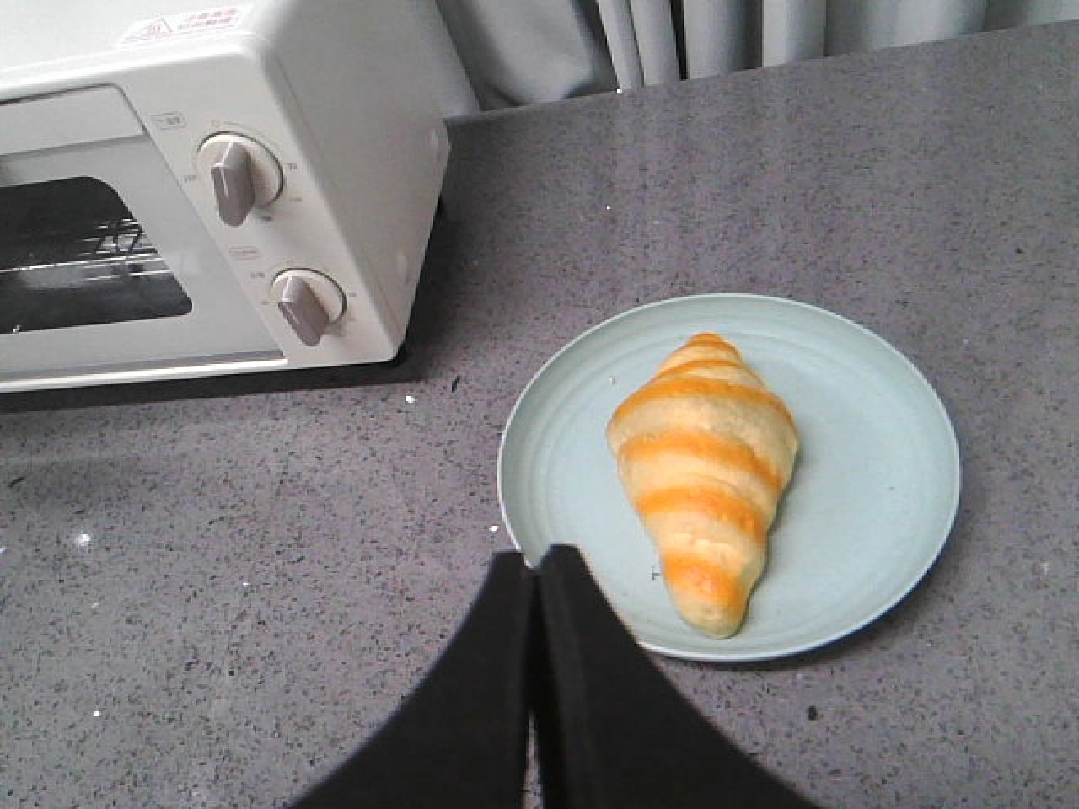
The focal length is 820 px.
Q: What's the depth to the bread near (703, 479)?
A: Roughly 13.5 inches.
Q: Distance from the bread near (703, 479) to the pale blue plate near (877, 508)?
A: About 3.2 inches.
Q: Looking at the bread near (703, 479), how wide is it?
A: roughly 3.0 inches
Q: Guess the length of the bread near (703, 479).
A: Looks like 4.4 inches.
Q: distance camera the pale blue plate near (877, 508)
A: Roughly 14.2 inches.
